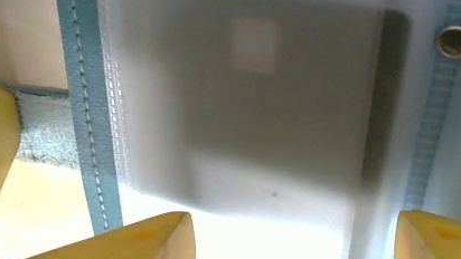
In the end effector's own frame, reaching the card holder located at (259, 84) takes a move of one centimetre left, three centimetres up and one centimetre forward.
